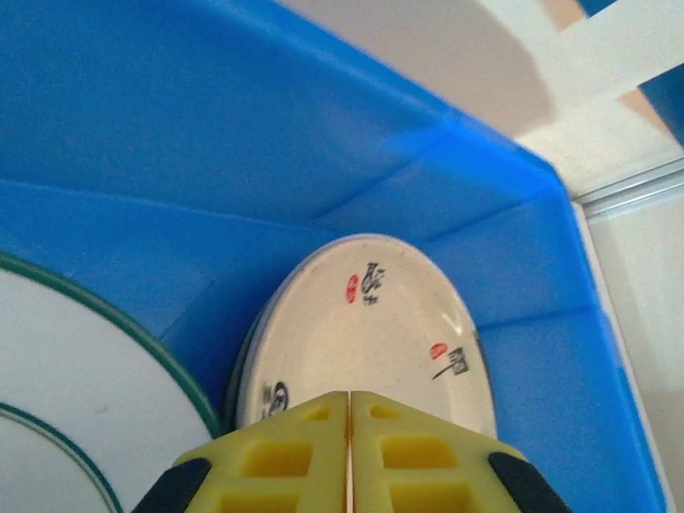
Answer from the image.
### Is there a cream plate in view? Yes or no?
Yes

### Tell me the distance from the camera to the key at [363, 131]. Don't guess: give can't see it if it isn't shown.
can't see it

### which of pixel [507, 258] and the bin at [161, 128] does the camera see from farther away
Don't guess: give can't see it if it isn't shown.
Pixel [507, 258]

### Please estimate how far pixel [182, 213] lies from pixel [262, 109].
2.6 inches

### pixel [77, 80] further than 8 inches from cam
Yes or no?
No

